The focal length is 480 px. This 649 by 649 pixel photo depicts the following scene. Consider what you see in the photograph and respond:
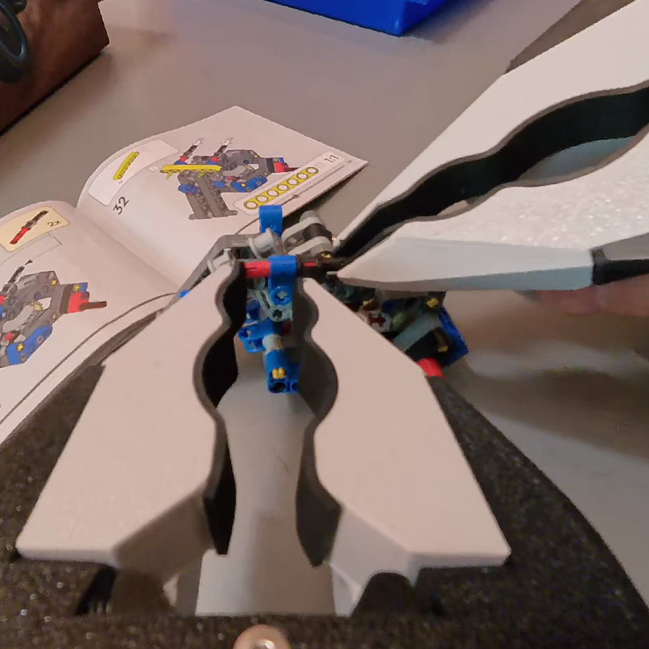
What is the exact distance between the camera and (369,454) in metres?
0.080

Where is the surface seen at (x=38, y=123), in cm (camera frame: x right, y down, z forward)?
(-19.5, -13.6, 30.2)

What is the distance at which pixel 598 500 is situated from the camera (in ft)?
0.567

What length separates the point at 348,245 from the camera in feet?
0.487

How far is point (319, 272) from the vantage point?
14.9 cm

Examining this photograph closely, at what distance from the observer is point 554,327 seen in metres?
0.215

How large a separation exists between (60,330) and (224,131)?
0.164 meters

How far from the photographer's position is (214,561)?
6.07 inches

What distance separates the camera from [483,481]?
0.253 ft

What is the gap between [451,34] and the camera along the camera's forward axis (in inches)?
14.46

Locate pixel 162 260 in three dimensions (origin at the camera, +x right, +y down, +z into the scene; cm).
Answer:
(-8.0, -3.1, 22.3)

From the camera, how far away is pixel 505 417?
189mm

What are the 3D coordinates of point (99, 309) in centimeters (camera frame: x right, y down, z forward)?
(-9.6, -0.6, 19.0)
